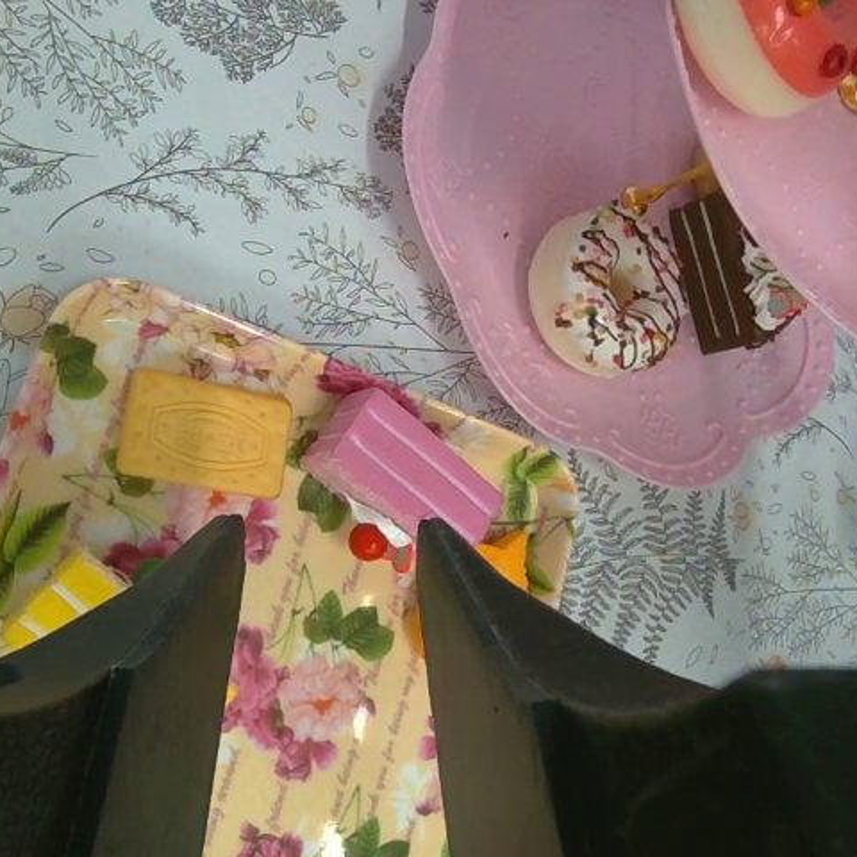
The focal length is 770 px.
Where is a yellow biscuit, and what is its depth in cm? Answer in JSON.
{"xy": [204, 429], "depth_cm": 25.4}
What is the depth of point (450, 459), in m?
0.271
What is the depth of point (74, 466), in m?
0.245
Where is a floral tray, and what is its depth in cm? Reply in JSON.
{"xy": [325, 781], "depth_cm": 27.2}
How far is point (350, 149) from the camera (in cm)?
29.8
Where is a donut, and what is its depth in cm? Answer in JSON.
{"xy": [604, 268], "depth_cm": 29.7}
